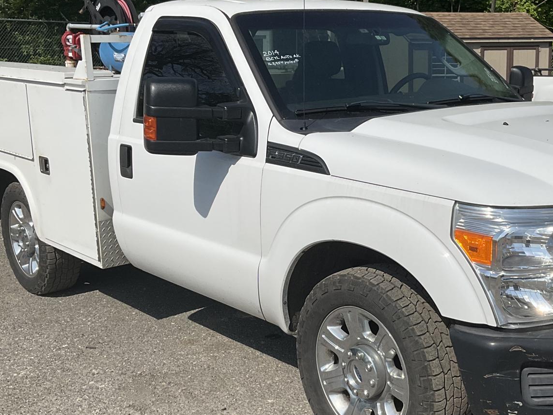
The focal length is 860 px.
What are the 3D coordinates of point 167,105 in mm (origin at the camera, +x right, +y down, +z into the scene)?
(-479, -450, 3912)

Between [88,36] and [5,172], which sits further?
[5,172]

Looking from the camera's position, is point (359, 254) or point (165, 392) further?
point (165, 392)

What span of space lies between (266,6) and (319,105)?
75cm

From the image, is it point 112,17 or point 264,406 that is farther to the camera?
point 112,17

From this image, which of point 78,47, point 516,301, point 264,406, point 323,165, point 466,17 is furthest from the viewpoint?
point 466,17

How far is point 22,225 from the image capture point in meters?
6.46

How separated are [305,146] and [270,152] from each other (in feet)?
0.82

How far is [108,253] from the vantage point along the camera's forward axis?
543 centimetres

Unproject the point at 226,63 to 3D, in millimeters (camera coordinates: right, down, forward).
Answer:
(-243, -714, 4367)

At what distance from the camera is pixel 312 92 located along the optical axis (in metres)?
4.24

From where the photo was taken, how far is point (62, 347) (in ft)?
17.8

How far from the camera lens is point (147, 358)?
5.17 metres

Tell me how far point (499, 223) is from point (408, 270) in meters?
0.44

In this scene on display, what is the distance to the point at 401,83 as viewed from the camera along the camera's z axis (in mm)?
4516

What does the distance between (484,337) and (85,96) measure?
10.1 ft

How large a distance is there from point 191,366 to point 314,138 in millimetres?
1821

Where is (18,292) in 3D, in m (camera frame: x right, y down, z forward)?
(-1.92, 0.64, 6.63)

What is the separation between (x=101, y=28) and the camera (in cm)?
648

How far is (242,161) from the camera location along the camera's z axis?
419 centimetres

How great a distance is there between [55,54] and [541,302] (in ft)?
52.2

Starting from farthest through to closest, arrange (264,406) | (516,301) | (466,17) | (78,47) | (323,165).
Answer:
(466,17), (78,47), (264,406), (323,165), (516,301)

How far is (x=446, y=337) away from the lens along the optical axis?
330 centimetres
